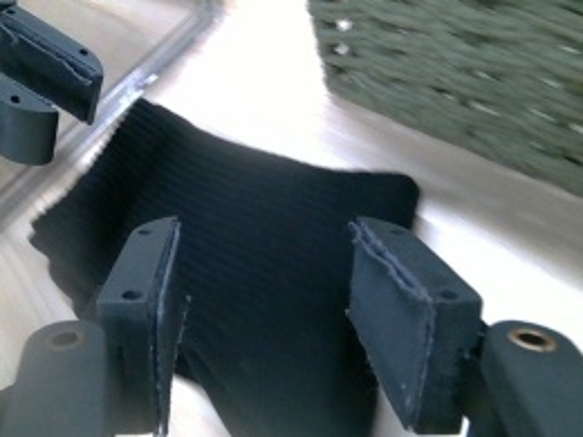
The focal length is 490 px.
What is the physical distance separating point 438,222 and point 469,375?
0.303ft

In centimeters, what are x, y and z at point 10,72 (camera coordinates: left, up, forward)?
(9.7, 5.1, 15.6)

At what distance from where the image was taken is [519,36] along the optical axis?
0.13 meters

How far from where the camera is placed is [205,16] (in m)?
0.25

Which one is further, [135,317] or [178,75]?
[178,75]

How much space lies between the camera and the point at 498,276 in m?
0.15

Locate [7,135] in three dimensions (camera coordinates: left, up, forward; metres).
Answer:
(0.083, 0.024, 0.132)

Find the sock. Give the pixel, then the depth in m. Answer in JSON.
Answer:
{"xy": [254, 227], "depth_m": 0.172}

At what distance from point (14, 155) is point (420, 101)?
132 mm

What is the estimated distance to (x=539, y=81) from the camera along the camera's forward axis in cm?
13.7

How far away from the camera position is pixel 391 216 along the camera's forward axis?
0.16 meters

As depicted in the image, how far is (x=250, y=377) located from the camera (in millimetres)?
138

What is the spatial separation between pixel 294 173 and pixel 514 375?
125 mm

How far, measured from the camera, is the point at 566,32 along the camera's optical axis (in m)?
0.12

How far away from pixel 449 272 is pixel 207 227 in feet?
0.36

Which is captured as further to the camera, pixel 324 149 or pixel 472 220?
pixel 324 149

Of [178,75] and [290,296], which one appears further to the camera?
[178,75]

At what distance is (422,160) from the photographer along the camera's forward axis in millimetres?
177
